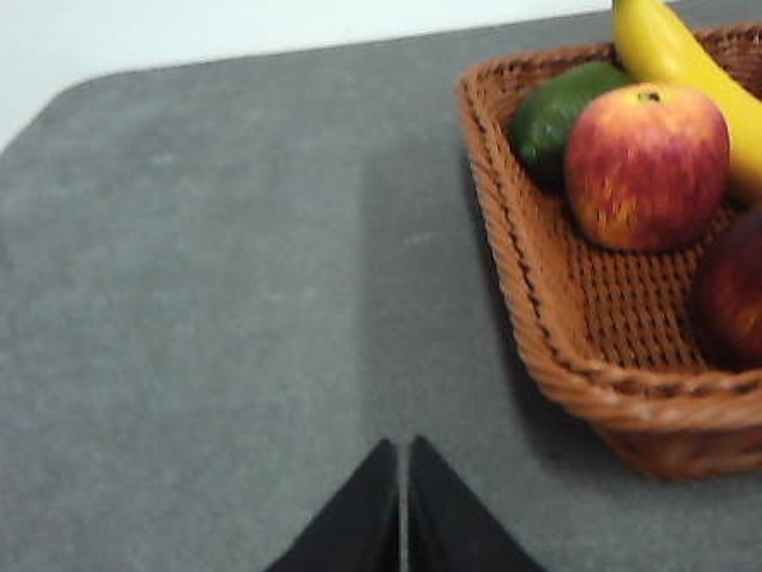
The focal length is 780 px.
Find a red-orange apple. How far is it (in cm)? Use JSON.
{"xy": [649, 145], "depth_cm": 31.5}
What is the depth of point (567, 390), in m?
0.21
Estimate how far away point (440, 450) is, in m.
0.28
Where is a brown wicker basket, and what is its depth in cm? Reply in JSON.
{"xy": [594, 315], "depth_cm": 31.8}
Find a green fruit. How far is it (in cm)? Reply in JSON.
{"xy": [546, 114], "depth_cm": 38.2}
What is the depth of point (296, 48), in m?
0.70
